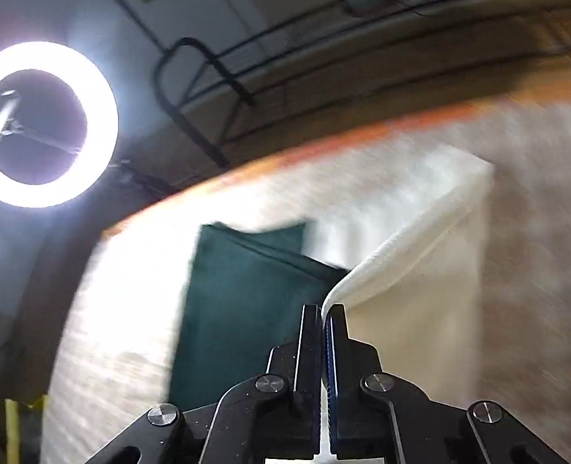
Of the surface at (206, 245) and the surface at (284, 391), which is a longer way from the camera? Answer: the surface at (206, 245)
camera distance: the surface at (246, 199) less than the surface at (382, 42)? (Y/N) Answer: Y
How far back from the lens is the surface at (183, 74)? I need it in millimetres. Answer: 1162 millimetres from the camera.
How far is the surface at (382, 42) located from the surface at (183, 74)? I need it in millimetres. Answer: That's roughly 722 millimetres.
What depth would a depth sensor at the camera report for the surface at (303, 213)? I need it in millimetres. Answer: Around 283 millimetres.
Tell me if the surface at (260, 390) is nearer to the camera than 30 millimetres. (Y/N) Answer: N
How distant is the surface at (206, 245) from the surface at (246, 199)? I need it in millimetres. Answer: About 60 millimetres apart.
